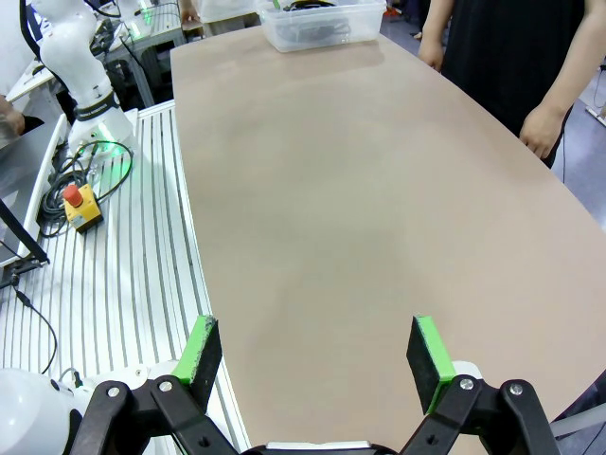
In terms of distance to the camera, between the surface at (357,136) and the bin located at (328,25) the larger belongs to the bin located at (328,25).
